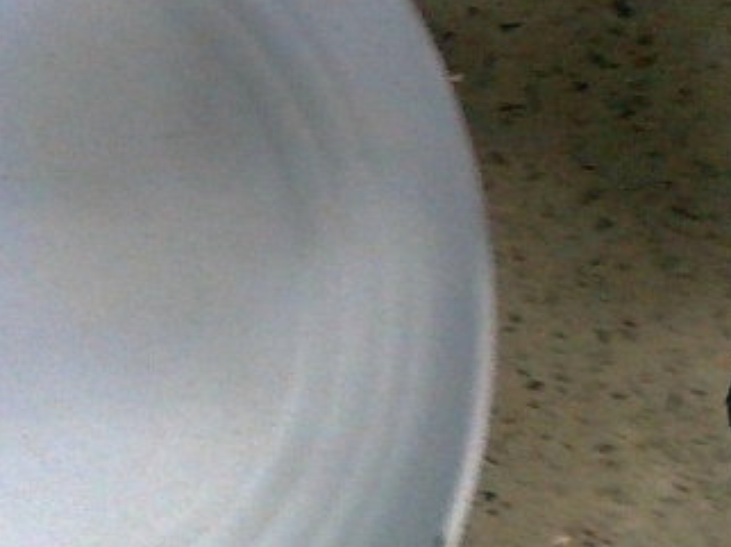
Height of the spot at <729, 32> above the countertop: 0.00 metres
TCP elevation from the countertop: 0.07 metres
